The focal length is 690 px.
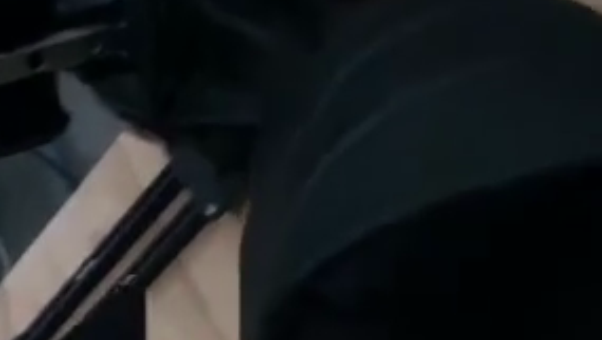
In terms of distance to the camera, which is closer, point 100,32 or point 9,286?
point 100,32

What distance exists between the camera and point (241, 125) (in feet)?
0.695

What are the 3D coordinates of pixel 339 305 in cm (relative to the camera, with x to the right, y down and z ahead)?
(0.5, 1.9, 9.8)

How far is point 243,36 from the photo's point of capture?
0.210m

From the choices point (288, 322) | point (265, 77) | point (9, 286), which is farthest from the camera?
point (9, 286)

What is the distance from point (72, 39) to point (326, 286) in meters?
0.141

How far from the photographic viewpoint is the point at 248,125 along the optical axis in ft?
0.687

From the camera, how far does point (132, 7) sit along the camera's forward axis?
214 mm

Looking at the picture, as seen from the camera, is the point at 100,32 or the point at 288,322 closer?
the point at 288,322

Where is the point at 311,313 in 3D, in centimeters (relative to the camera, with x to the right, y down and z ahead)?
(0.1, 2.0, 9.6)

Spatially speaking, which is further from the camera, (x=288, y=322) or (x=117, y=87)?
(x=117, y=87)

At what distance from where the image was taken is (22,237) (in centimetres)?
234.1

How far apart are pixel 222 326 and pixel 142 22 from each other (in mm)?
405

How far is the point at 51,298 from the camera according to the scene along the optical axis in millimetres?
696

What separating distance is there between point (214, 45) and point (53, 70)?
0.170ft

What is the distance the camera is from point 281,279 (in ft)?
0.341

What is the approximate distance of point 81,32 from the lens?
0.691 feet

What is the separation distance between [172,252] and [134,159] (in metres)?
0.131

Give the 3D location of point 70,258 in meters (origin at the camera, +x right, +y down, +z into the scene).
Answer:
(-0.251, 0.097, 0.715)

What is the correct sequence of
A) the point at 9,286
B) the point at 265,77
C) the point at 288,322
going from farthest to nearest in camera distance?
1. the point at 9,286
2. the point at 265,77
3. the point at 288,322

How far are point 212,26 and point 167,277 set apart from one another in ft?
1.500

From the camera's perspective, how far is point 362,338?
0.085m

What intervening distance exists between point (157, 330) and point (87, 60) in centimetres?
44.1
